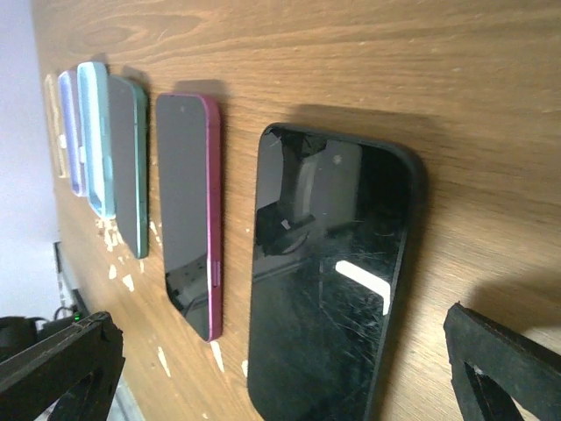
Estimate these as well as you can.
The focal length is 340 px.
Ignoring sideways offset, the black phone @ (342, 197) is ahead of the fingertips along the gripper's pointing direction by 3.0 cm.
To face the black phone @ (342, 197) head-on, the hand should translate 1.9 cm right and 2.7 cm up.
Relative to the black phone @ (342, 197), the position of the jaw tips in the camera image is lower.
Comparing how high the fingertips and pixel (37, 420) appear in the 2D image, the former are higher.
